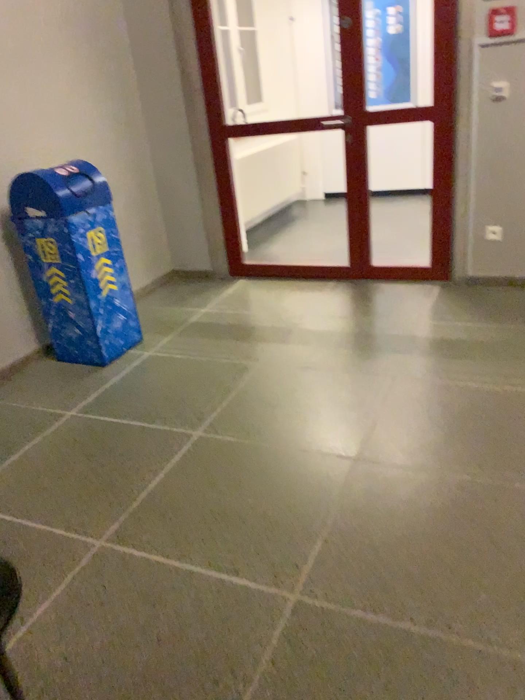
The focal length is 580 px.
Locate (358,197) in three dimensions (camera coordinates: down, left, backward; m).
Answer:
(-0.95, -0.63, -3.80)

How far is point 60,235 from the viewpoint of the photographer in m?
3.04

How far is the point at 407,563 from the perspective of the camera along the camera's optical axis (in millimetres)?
1762

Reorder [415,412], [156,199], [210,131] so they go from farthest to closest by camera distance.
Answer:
[156,199]
[210,131]
[415,412]

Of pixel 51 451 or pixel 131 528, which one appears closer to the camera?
pixel 131 528

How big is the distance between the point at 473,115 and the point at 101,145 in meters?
2.34

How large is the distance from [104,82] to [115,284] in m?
1.49

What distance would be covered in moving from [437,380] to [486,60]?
1848 millimetres

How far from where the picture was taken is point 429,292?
12.5ft

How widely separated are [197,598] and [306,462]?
723 mm

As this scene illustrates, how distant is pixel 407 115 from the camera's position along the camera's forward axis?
361cm

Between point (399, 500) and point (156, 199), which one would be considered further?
point (156, 199)

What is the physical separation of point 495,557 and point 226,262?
10.1ft

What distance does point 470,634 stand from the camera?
1520mm

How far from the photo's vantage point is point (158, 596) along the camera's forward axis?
1768mm

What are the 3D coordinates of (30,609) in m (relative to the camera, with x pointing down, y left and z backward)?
(0.80, 0.69, -1.75)

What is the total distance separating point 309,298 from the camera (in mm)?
4039

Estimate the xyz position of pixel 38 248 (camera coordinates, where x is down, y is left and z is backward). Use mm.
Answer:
(-504, 1202, -3131)

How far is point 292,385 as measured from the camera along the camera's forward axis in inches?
113

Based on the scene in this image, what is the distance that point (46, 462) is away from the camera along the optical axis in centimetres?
247

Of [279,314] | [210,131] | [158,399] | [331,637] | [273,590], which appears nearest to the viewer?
[331,637]

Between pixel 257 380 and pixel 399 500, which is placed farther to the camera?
pixel 257 380

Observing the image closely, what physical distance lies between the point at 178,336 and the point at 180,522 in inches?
67.0
